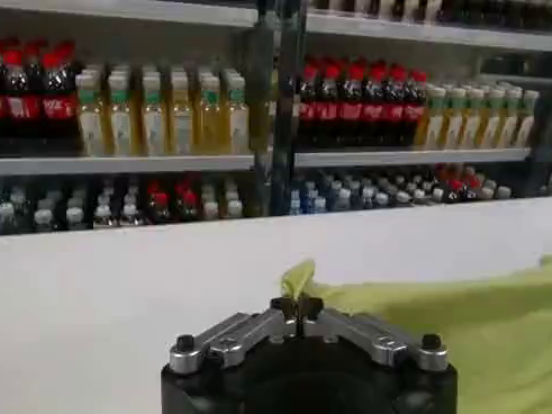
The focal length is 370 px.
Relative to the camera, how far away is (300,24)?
846mm

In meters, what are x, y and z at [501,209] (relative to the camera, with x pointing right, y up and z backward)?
(0.395, -0.005, -0.647)

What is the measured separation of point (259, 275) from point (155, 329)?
0.129 metres

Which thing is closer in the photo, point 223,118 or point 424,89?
point 223,118

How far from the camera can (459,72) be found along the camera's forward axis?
4.882ft

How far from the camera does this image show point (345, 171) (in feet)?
4.463

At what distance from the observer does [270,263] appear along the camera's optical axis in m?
0.440

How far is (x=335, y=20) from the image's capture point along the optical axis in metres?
0.959

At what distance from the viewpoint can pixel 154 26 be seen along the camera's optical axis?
1.099 meters

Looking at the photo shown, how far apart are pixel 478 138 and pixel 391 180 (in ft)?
1.022

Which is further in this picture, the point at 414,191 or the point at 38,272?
the point at 414,191

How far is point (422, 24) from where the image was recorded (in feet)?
3.503

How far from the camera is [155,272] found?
1.333 ft

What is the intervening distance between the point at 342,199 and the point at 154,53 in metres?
0.731

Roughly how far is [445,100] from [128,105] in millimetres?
946

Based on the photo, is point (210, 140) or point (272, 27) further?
point (210, 140)

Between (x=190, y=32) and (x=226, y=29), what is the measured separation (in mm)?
110

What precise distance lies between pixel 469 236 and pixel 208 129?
2.264 feet

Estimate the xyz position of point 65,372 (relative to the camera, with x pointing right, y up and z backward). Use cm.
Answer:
(-16.3, -12.8, -28.2)

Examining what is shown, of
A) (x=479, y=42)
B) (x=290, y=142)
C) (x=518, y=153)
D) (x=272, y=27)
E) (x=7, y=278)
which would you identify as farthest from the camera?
(x=518, y=153)

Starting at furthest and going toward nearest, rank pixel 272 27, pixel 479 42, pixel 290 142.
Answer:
pixel 479 42, pixel 290 142, pixel 272 27

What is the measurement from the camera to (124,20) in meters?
1.070

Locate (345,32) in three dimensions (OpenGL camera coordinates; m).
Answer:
(0.183, 0.459, -0.978)
